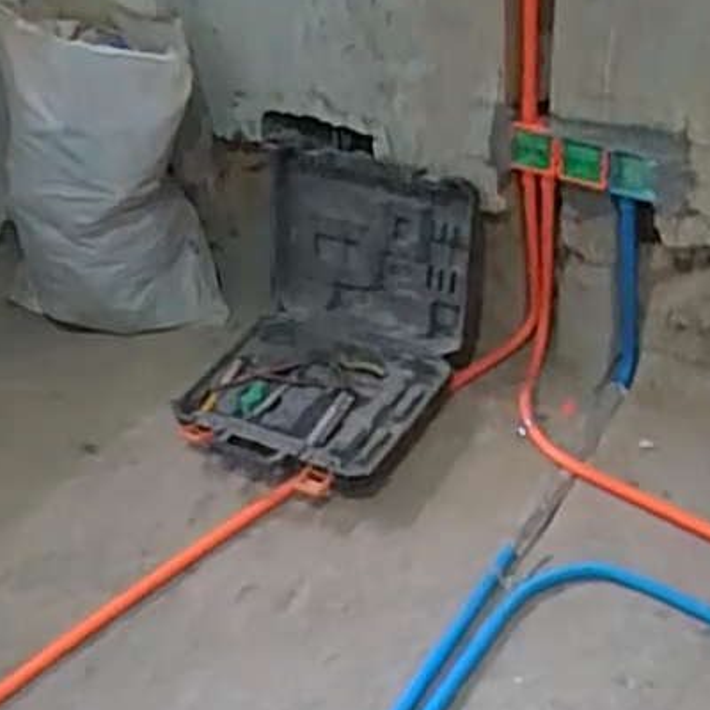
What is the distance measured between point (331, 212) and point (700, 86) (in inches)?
28.10

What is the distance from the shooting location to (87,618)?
1.546 metres

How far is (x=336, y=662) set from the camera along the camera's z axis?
4.919 feet

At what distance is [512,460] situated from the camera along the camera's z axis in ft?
5.819

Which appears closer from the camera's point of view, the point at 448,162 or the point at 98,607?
the point at 98,607

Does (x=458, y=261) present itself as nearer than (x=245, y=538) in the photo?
No

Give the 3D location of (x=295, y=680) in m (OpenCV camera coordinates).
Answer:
(-0.084, 0.459, 1.494)

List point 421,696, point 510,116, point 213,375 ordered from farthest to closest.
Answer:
point 213,375 > point 510,116 > point 421,696

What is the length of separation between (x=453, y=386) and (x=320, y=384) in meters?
0.238

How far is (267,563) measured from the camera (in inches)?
64.09

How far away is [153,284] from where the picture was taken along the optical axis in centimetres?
192.5

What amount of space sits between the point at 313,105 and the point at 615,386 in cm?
72.8

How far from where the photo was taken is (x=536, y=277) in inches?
73.97

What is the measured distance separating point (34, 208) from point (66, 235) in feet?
0.231

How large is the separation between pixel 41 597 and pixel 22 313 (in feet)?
1.980

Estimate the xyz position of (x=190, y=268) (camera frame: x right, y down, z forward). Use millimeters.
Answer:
(-300, -158, 1912)

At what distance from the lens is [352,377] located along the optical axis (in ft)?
6.186

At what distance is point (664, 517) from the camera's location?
168.6 cm

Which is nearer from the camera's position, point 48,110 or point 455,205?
point 48,110

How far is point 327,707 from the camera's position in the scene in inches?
57.70

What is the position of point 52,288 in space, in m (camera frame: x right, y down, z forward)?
(-0.560, -0.123, 1.932)

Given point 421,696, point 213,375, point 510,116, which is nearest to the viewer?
point 421,696

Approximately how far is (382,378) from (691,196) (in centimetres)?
61.4
